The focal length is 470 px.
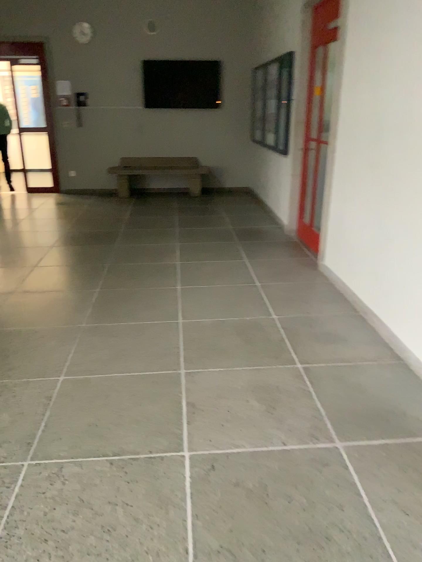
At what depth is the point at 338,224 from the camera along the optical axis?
12.6ft

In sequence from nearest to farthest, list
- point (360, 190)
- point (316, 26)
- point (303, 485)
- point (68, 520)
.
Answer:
point (68, 520), point (303, 485), point (360, 190), point (316, 26)

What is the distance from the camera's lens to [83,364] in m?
2.76

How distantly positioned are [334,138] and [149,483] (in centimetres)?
311

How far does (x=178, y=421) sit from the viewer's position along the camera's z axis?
2260 mm

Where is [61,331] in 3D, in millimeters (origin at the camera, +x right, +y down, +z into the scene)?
(-1009, 385, 3160)

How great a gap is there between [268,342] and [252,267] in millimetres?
1466

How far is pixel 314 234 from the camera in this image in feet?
14.7

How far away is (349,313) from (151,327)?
1448mm

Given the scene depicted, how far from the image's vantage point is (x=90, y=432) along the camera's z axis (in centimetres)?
218

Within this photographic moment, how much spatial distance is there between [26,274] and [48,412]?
221 centimetres

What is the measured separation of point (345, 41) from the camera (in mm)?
3523

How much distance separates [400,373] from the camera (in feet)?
8.75

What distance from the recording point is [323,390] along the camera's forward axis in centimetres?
249

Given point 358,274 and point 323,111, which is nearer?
point 358,274

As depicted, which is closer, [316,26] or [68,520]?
[68,520]

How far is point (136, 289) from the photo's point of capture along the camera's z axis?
3859mm

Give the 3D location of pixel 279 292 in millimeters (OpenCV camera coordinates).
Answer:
(564, 140, 3803)

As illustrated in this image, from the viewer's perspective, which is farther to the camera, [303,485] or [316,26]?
[316,26]

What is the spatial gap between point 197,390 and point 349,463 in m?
0.86

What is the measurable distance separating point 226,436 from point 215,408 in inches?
8.8

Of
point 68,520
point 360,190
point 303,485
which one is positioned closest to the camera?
point 68,520

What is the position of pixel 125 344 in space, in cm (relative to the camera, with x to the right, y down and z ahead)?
(-54, 45, 299)
